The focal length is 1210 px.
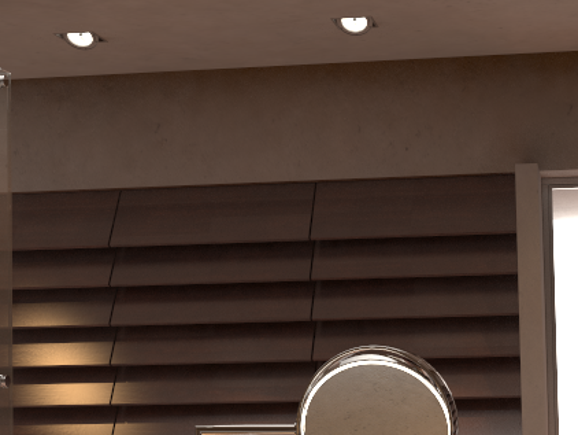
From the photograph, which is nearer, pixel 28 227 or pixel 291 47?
pixel 291 47

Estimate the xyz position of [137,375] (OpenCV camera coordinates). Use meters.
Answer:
(-0.72, 0.76, 5.97)

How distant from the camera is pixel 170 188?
20.1ft

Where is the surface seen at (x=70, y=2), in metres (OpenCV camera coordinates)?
(-0.80, -0.79, 4.71)

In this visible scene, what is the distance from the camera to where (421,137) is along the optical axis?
5.76 m

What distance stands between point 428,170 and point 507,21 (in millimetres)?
1038

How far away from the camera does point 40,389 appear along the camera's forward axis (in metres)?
6.05

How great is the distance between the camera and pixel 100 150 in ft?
20.1

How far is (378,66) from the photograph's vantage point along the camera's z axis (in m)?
5.85

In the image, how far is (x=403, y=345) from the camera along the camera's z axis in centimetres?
563

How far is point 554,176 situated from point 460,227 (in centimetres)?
57

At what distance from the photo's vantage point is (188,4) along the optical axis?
4.72 metres

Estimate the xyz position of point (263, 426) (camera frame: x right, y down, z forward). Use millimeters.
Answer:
(-28, 236, 1381)

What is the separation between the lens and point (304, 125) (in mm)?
5905

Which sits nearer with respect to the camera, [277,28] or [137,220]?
[277,28]

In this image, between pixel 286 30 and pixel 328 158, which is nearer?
pixel 286 30

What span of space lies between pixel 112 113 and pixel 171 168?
16.0 inches

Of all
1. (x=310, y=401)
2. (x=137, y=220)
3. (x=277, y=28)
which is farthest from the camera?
(x=137, y=220)

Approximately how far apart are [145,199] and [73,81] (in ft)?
2.24

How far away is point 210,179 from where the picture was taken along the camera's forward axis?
236 inches

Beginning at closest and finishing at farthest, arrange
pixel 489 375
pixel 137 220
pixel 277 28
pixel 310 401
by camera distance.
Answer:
pixel 310 401
pixel 277 28
pixel 489 375
pixel 137 220

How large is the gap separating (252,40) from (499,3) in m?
1.13

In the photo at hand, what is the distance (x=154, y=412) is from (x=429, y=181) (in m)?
1.73
